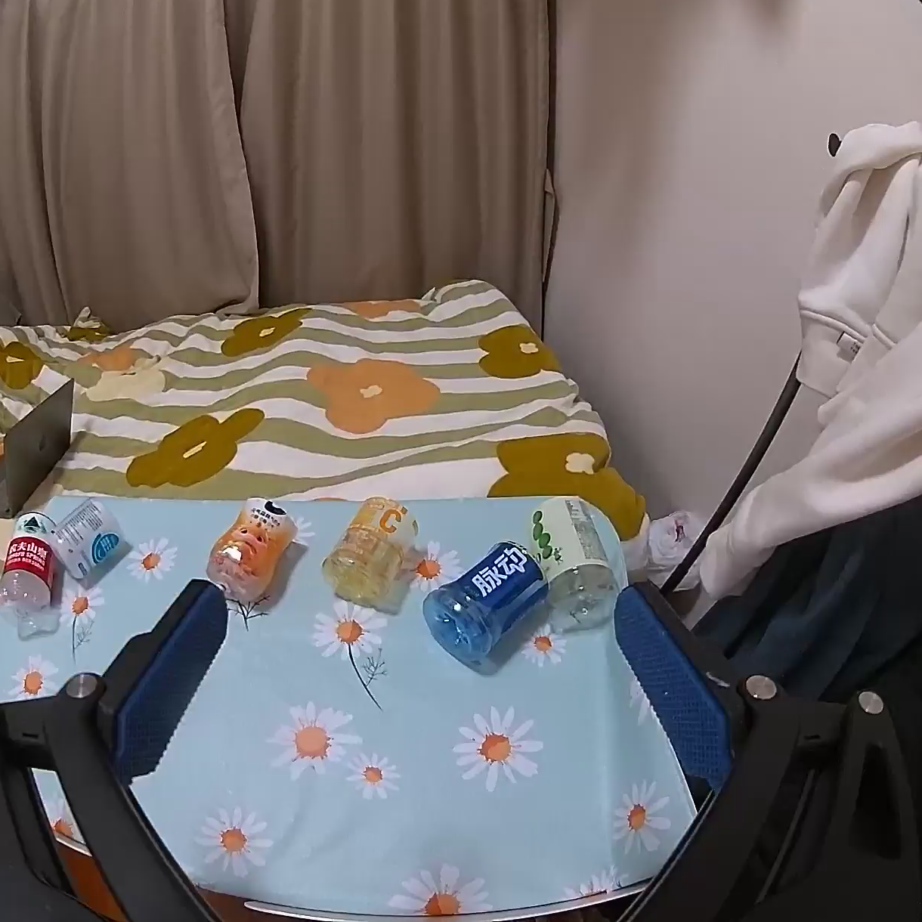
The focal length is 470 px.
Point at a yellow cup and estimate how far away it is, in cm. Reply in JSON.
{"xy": [375, 556], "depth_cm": 36.7}
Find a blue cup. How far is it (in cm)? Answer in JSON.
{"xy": [488, 605], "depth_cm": 32.2}
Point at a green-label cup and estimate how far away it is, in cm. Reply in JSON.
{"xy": [575, 564], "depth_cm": 34.8}
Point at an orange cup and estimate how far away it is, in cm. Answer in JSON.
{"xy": [250, 552], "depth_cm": 36.6}
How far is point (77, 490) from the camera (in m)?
0.76
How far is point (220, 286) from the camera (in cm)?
139.8
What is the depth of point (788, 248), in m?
0.46
